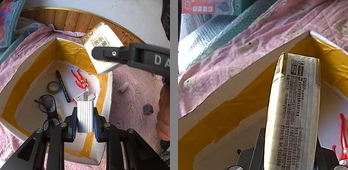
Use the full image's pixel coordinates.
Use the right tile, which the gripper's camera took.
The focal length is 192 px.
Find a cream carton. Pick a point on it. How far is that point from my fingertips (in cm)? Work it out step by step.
Where the fingertips would meet: at (286, 137), depth ≈ 12.9 cm
Cream carton: at (293, 123), depth ≈ 8.9 cm
Ahead = object depth - fingertip depth = 8.9 - 12.9 = -4.0 cm
Right of the fingertips ≈ 0.3 cm
Down from the fingertips ≈ -1.8 cm
Distance = √(ahead² + right² + down²) = √((-4.0)² + 0.3² + (-1.8)²) = 4.4 cm
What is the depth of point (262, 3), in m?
0.57
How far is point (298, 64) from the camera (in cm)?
10.2
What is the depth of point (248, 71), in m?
0.28
